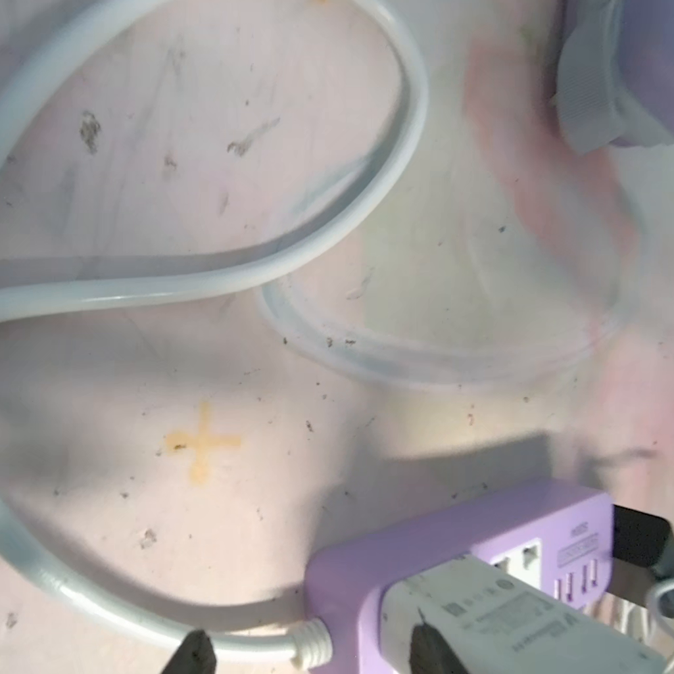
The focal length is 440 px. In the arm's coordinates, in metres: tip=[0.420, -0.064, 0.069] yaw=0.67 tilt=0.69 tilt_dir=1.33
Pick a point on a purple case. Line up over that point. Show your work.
Purple case: at (559, 512)
Going straight down, the gripper lands at: (217, 541)
Gap right in the image ≈ 0.142 m
Gap up in the image ≈ -0.009 m, after correcting for the viewing angle (in raw pixels, the point is above the landing spot)
Image right, in the arm's axes = (cos(yaw), sin(yaw)) = (cos(0.67), sin(0.67)) = (0.784, 0.621)
Image up, in the arm's axes = (-sin(yaw), cos(yaw)) = (-0.621, 0.784)
Move = gap right * image right + gap up * image up = 0.142 * (0.784, 0.621) + (-0.009) * (-0.621, 0.784) = (0.117, 0.081) m
Target = tip + move = (0.420, -0.064) + (0.117, 0.081) = (0.537, 0.017) m
Length of the move = sqrt(0.117^2 + 0.081^2) = 0.142 m
Lined up to begin with (within 0.02 m)? 0.142 >= 0.02, so no
